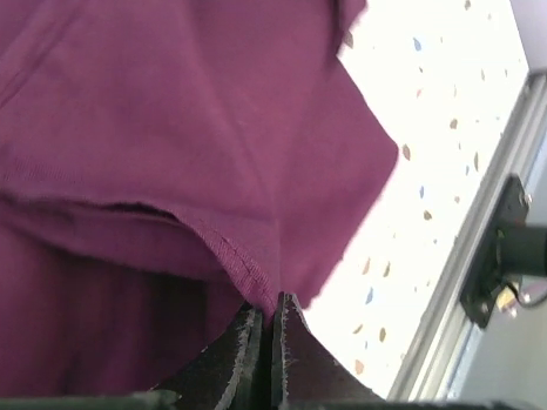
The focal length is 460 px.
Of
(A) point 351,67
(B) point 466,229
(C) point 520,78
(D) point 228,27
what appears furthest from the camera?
(C) point 520,78

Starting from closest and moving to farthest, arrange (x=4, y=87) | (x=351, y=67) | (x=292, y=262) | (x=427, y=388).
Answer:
1. (x=4, y=87)
2. (x=292, y=262)
3. (x=351, y=67)
4. (x=427, y=388)

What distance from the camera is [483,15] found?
52.3 cm

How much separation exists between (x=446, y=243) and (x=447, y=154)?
3.71 inches

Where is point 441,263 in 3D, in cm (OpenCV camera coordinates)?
(17.6, 6.2, 46.7)

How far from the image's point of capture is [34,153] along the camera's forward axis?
16.0cm

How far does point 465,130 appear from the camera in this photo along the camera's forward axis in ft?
1.637

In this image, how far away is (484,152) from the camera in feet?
1.744

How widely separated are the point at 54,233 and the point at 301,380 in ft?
0.389

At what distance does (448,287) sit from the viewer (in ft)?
1.561

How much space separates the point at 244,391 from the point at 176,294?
115 mm

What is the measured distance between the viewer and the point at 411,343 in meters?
0.430

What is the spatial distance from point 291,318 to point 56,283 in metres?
0.099

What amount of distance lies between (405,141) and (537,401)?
0.528 m

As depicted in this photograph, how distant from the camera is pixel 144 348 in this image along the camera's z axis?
183 mm

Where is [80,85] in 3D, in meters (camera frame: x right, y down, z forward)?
(-0.070, -0.043, 0.171)

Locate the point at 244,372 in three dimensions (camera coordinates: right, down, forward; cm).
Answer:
(-0.5, 3.1, 8.4)

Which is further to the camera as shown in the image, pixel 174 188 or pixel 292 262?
pixel 292 262

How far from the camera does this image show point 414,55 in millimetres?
425

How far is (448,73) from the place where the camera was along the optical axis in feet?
1.544

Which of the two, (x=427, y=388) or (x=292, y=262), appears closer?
(x=292, y=262)

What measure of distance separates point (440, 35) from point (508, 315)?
370mm

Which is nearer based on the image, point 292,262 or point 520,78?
point 292,262
